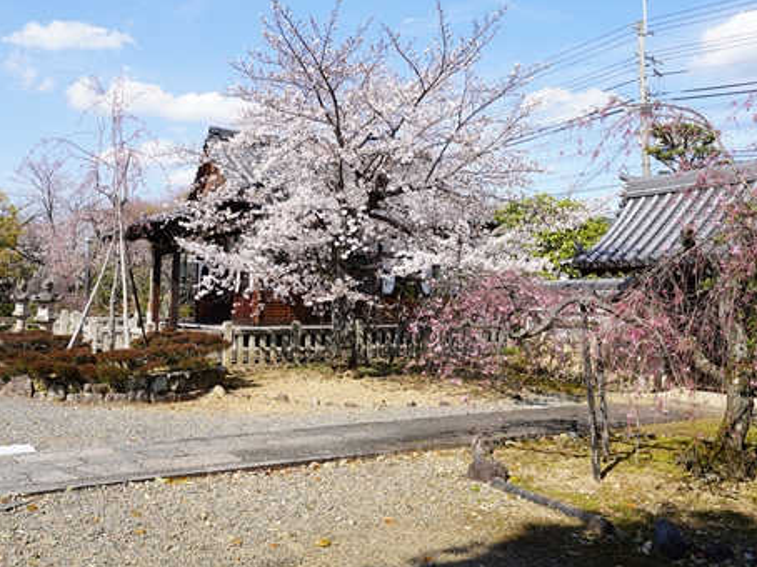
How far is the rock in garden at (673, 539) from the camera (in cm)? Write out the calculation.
Opposite edges: (657, 520), (681, 558)
Physical span ≈ 31.4 cm
Span in the image = sqrt((681 - 657)^2 + (558 - 520)^2) = 45 px
Focal length ≈ 740 px
Depth = focal length * physical span / span in the image = 740 * 31.4 / 45 = 516.4 cm
